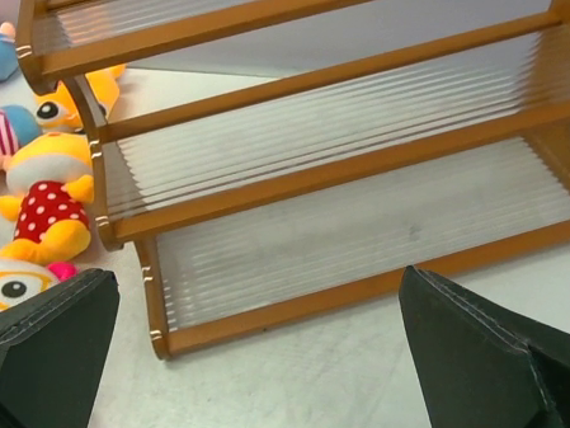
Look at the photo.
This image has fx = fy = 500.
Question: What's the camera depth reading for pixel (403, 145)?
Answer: approximately 42.3 cm

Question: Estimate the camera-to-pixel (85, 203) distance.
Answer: approximately 58.1 cm

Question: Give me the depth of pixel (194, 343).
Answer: approximately 47.6 cm

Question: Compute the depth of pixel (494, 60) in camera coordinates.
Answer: approximately 55.3 cm

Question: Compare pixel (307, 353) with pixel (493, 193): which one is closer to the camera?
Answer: pixel (307, 353)

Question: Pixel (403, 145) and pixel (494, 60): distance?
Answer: approximately 21.4 cm

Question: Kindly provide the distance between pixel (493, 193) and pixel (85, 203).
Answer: approximately 47.4 cm

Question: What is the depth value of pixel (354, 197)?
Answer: approximately 59.5 cm

